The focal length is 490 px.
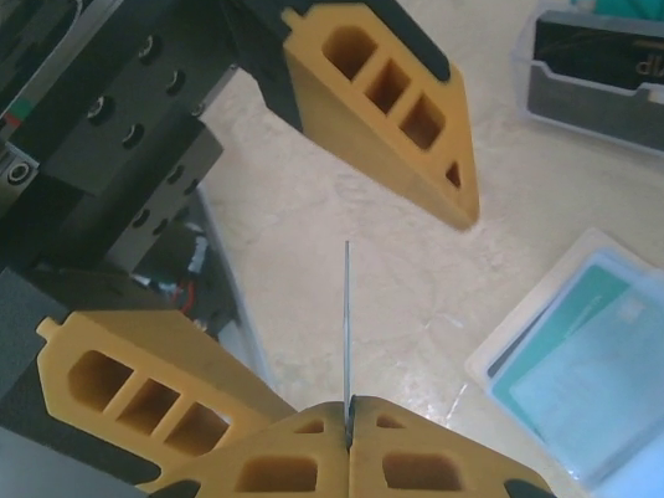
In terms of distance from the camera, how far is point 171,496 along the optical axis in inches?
2.40

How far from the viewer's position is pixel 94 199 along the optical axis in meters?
0.124

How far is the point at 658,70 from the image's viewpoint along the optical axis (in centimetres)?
23.0

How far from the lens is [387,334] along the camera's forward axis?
324 mm

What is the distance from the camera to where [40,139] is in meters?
0.096

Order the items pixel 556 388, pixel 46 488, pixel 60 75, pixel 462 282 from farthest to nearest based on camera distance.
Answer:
pixel 46 488 > pixel 462 282 > pixel 556 388 > pixel 60 75

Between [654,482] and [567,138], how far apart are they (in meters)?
0.188

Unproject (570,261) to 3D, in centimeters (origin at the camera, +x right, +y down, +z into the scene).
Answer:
(13.2, 0.7, 26.4)

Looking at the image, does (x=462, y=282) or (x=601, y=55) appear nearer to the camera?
(x=601, y=55)

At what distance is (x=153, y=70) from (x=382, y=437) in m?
0.088

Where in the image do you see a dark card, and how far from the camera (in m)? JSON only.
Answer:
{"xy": [626, 45], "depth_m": 0.237}

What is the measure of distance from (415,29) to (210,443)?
102mm

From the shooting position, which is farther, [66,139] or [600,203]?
[600,203]

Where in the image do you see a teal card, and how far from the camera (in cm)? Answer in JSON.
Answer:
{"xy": [588, 350], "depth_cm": 23.6}

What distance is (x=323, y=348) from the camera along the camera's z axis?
1.170ft

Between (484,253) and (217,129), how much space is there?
383 millimetres

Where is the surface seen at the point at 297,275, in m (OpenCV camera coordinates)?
(-0.028, 0.021, 0.401)

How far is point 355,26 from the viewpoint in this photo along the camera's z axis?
0.344 feet

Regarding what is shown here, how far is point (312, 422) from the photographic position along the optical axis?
8.2 centimetres

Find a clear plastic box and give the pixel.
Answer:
(539, 76)
